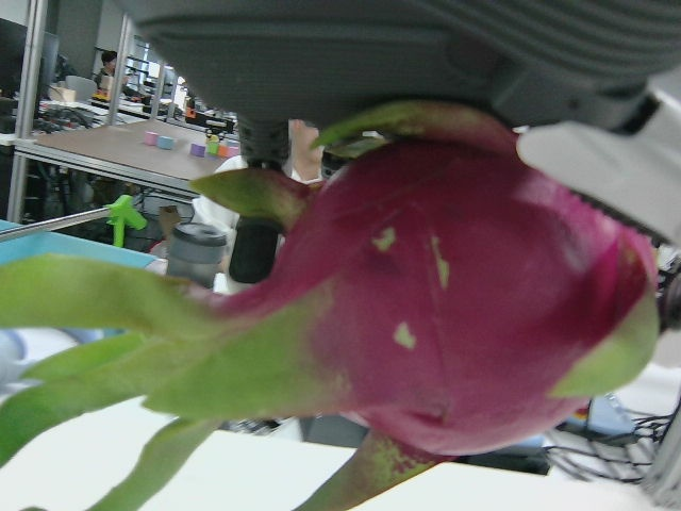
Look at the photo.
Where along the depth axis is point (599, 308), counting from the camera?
Roughly 9.7 cm from the viewpoint.

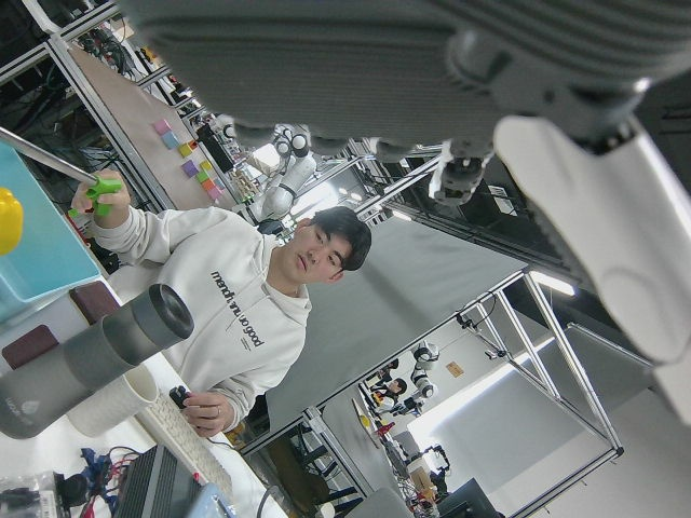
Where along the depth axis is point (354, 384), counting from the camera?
Roughly 234.0 cm from the viewpoint.

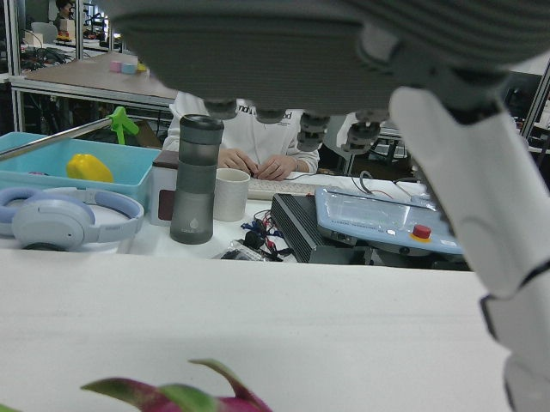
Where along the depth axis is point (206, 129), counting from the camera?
Roughly 65.7 cm from the viewpoint.

